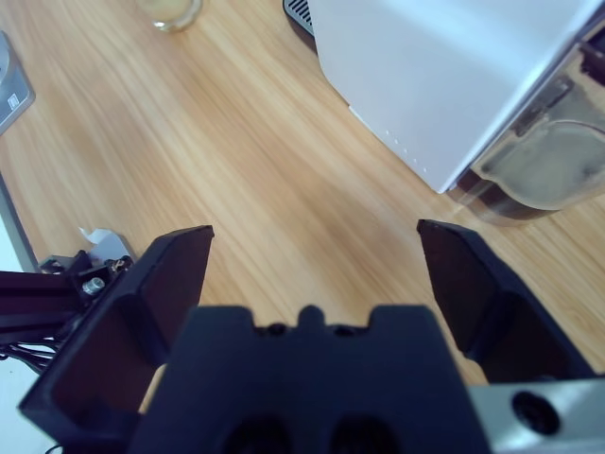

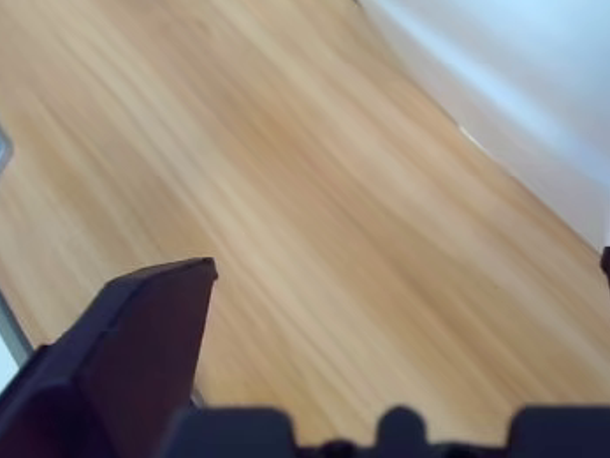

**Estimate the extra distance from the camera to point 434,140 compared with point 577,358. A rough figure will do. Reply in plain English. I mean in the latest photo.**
Depth-wise, point 434,140 exceeds point 577,358 by 7 centimeters.

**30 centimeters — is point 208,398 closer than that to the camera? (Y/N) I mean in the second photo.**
N

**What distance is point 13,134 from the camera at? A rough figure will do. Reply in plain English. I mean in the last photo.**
Looking through the camera, point 13,134 is about 56 centimeters away.

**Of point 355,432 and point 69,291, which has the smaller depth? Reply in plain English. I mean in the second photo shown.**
Measured from the camera, the closer of point 355,432 and point 69,291 is point 355,432.

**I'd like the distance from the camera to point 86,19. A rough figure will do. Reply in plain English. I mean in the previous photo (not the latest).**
The camera sees point 86,19 at a depth of 37 centimeters.

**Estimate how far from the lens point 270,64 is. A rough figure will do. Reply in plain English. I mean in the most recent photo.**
Point 270,64 lies at roughly 42 centimeters from the camera.

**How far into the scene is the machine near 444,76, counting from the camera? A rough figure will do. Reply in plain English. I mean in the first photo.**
From the lens, the machine near 444,76 is about 15 centimeters away.

